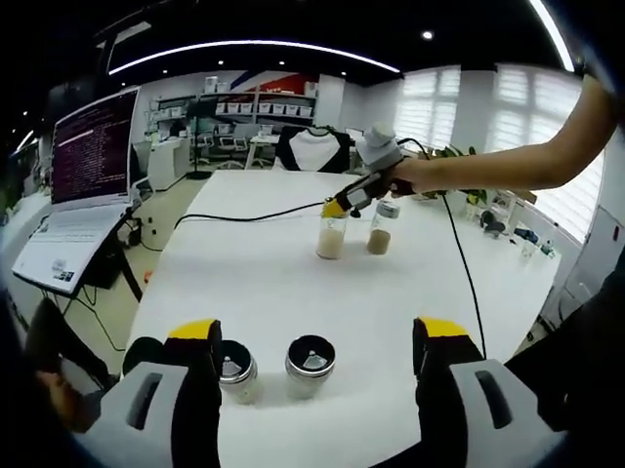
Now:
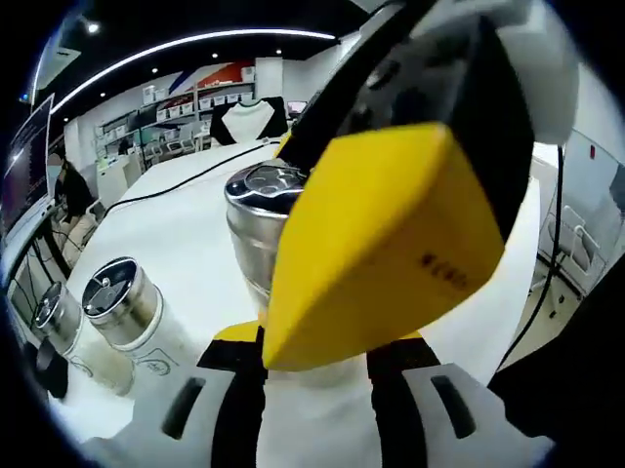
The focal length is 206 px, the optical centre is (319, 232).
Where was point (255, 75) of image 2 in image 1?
[317, 92]
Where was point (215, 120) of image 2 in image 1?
[282, 140]
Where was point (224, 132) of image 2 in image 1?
[289, 155]
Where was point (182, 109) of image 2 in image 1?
[241, 108]
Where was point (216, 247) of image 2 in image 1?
[315, 301]
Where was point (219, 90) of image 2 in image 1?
[279, 97]
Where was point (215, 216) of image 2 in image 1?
[306, 270]
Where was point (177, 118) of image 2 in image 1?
[234, 115]
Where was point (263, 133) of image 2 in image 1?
[325, 166]
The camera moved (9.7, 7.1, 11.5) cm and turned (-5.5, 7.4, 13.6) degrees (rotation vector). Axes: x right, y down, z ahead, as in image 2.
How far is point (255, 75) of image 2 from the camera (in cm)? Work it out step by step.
Same point in image 1: (317, 92)
Lens distortion: too large to triangulate
Depth by eye ≈ 364.9 cm
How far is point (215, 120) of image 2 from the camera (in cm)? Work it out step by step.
Same point in image 1: (282, 140)
Lens distortion: too large to triangulate
Depth by eye ≈ 99.4 cm
